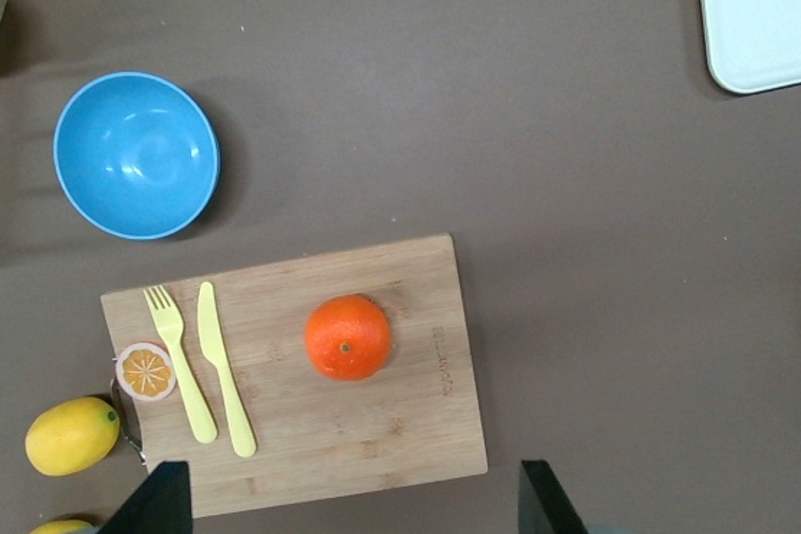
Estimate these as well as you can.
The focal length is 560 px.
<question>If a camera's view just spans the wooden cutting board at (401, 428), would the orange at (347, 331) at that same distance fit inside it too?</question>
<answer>yes</answer>
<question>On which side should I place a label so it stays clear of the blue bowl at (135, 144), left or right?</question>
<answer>right</answer>
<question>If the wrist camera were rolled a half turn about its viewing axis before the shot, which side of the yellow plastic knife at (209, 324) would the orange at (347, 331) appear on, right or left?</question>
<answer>left</answer>
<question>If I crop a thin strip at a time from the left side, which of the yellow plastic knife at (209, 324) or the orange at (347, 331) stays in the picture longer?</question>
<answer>the orange</answer>
